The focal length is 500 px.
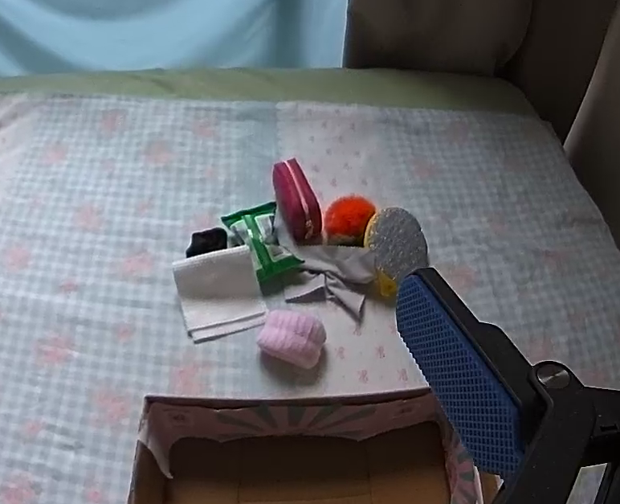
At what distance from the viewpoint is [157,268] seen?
624mm

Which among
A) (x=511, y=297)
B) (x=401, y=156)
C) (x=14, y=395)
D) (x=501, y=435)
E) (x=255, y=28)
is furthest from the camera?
(x=255, y=28)

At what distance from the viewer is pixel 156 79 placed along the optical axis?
0.854m

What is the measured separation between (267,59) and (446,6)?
479 millimetres

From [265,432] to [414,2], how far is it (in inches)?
30.38

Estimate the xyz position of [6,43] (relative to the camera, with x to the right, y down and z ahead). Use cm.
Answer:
(-74.7, -49.8, 97.6)

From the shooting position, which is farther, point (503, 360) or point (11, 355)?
point (11, 355)

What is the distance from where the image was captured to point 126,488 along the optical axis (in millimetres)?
457

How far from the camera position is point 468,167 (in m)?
0.789

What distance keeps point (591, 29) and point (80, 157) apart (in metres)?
1.028

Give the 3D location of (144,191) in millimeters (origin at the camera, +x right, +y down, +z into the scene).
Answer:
(-241, -86, 695)

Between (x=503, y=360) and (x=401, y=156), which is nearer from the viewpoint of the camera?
(x=503, y=360)

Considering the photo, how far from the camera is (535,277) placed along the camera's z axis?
2.200ft

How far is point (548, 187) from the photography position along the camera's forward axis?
0.777 metres

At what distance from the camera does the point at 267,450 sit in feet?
1.647

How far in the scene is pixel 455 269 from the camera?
0.671 meters

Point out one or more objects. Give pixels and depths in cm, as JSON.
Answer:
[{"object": "white folded cloth", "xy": [219, 290], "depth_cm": 60.5}, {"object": "round grey-and-yellow sponge", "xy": [400, 242], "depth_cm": 63.7}, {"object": "orange pompom", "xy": [349, 218], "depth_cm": 64.1}, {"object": "bed", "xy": [30, 199], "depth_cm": 65.5}, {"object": "grey rag", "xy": [332, 280], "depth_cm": 64.4}, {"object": "magenta pouch", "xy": [297, 199], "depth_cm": 64.0}]

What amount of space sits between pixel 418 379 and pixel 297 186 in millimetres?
294
